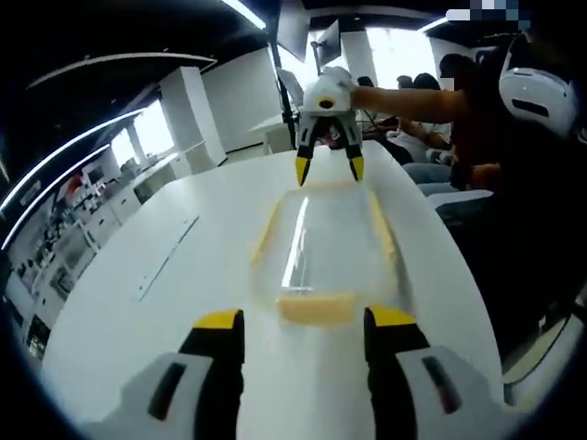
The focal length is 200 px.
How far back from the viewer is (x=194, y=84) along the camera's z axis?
3.21 meters

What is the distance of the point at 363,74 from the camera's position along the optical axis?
11.579 ft

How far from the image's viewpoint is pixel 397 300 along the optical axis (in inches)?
7.89

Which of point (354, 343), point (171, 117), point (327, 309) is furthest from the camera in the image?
point (171, 117)

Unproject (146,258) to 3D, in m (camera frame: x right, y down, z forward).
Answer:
(-0.394, 0.102, 0.408)

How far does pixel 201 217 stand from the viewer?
0.51m

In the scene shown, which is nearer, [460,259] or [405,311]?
[405,311]

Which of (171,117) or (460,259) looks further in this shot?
(171,117)

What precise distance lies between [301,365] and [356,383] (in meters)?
0.06

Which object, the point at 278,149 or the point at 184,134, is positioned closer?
the point at 278,149

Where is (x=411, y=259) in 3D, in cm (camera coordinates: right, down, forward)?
(16.9, 5.7, 24.1)

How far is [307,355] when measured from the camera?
177 mm

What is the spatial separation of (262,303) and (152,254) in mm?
370

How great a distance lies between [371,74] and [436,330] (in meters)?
5.20

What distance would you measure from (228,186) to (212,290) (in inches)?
17.37

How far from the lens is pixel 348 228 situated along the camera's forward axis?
328 millimetres

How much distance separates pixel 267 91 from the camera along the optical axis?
3939 mm

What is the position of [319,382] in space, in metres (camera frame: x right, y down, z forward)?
(0.024, 0.166, 0.147)

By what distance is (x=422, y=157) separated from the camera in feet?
3.35

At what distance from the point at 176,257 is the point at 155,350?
225mm

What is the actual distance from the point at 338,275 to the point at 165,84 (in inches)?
198.46

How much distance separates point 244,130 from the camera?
4526 mm

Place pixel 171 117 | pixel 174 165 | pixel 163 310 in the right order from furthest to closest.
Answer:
pixel 171 117
pixel 174 165
pixel 163 310
